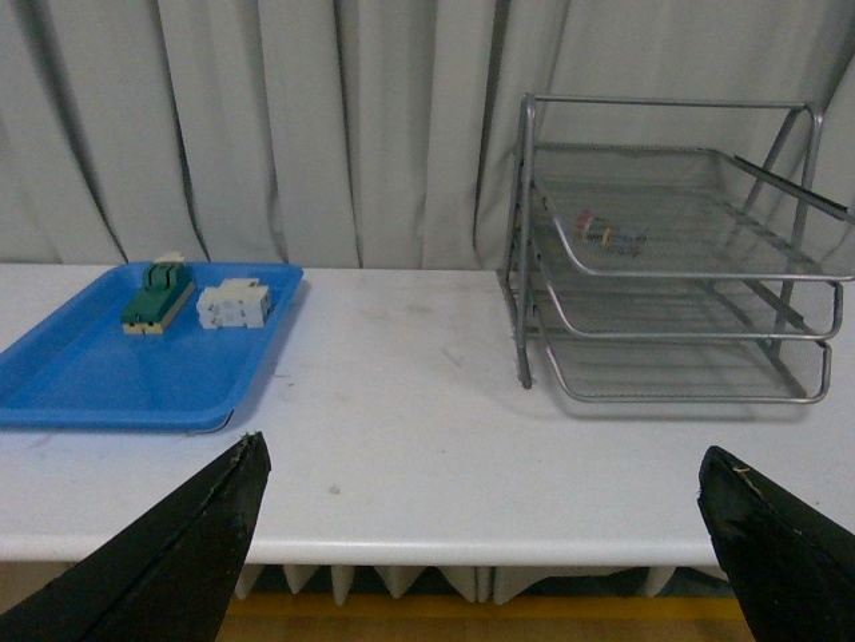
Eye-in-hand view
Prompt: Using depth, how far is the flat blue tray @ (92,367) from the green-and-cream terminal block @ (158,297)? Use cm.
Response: 11.1

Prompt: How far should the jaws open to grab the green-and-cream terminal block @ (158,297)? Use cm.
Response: 5.7

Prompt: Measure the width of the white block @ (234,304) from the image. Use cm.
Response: 8.2

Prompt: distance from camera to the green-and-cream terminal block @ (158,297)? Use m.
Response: 0.630

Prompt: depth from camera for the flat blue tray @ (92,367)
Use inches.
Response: 21.9

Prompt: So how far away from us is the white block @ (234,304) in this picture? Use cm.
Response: 60.1

